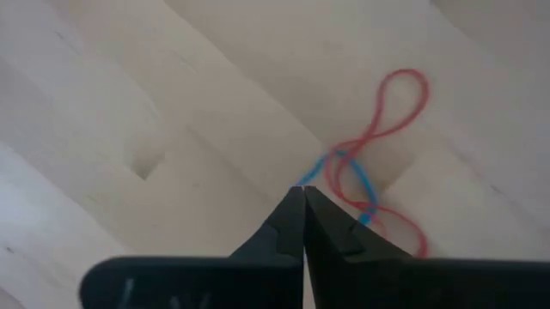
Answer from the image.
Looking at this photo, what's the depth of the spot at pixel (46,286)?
Around 19.8 cm.
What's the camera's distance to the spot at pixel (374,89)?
Around 15.5 cm.
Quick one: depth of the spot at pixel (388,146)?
Around 15.8 cm.
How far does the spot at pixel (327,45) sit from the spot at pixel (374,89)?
Around 3.5 cm.
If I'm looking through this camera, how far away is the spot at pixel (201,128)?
Around 16.9 cm.
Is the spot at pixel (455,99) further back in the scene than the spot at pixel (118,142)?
No.
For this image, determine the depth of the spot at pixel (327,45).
Around 15.4 cm.
